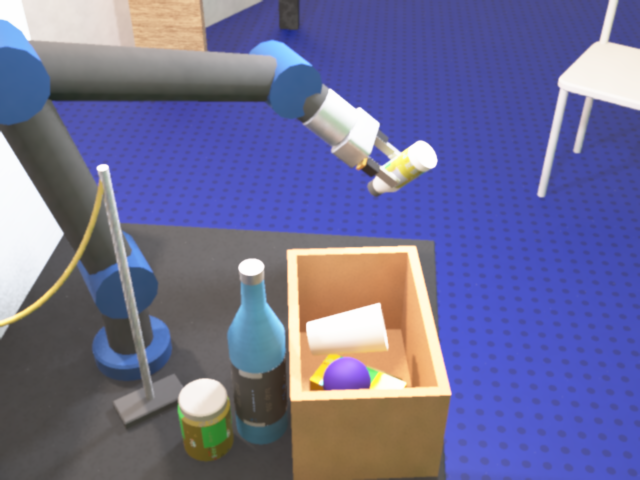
| distance camera to the ball near (346, 375) | 39.2 inches |
| closer to camera (the jar near (205, 420) vs the surface at (390, 215)) | The jar near (205, 420) |
| farther one between the bottle near (257, 362) and the surface at (412, 342) | The surface at (412, 342) |
| the surface at (610, 329) z-depth | 87.1 inches |
| the surface at (157, 92) range from camera | 39.5 inches |
| the surface at (222, 142) camera distance | 120.7 inches |
| range the bottle near (257, 362) to the ball near (346, 375) | 4.7 inches |
